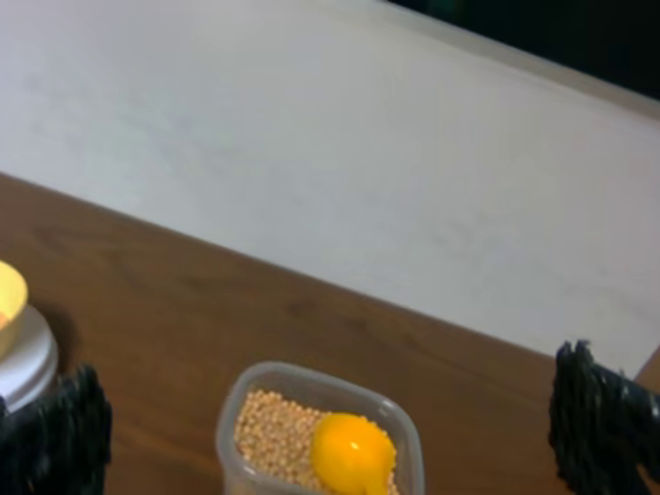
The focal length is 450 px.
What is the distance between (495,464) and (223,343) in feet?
1.035

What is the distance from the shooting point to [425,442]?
46.4cm

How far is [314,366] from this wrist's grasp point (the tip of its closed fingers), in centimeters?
42.1

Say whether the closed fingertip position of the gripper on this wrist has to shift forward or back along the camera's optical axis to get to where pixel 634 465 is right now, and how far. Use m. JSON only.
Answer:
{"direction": "back", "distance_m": 0.027}

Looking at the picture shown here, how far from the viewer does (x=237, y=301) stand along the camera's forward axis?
560 mm

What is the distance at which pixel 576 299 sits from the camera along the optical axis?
0.665m

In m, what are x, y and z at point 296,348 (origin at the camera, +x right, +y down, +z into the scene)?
(-0.040, 0.118, 0.522)

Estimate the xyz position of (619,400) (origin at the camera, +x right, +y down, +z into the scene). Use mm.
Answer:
(47, 25, 73)

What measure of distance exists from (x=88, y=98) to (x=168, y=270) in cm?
25.1

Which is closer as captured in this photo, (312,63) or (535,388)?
(312,63)

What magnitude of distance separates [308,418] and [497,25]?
484mm

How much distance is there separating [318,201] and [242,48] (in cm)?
21.6

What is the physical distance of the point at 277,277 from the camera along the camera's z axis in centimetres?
63.8

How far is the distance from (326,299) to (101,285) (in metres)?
0.289

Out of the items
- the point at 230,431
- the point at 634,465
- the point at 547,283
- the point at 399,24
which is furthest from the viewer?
the point at 547,283

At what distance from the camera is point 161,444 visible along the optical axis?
36.6 centimetres

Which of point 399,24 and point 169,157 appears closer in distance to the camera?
point 399,24

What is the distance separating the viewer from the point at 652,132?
1.850ft

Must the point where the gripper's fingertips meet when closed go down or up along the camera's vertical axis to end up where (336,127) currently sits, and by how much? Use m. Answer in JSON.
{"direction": "up", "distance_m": 0.190}

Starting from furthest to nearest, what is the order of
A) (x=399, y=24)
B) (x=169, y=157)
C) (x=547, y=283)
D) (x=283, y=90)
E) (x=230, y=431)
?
(x=547, y=283), (x=169, y=157), (x=283, y=90), (x=399, y=24), (x=230, y=431)

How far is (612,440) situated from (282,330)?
48.5 cm

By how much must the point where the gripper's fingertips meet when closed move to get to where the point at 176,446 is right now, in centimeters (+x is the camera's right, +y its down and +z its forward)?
(-12.6, 13.2, 27.4)

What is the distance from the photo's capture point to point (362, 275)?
2.183 feet

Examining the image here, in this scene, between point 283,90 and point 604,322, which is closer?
point 283,90

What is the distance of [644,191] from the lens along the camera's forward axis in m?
0.595

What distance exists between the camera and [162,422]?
38.3 cm

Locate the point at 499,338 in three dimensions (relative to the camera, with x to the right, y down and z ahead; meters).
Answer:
(0.261, 0.141, 0.694)
